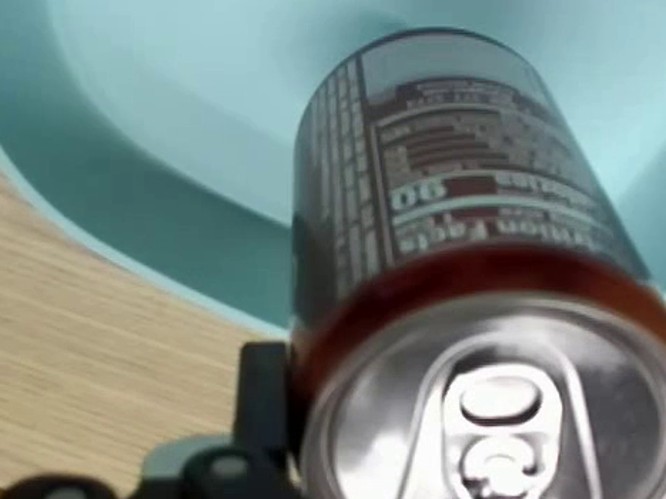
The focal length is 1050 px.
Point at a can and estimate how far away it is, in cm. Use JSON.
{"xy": [494, 358], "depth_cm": 13.5}
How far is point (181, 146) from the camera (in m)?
0.257
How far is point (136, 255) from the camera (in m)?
0.241
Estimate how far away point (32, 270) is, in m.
0.284
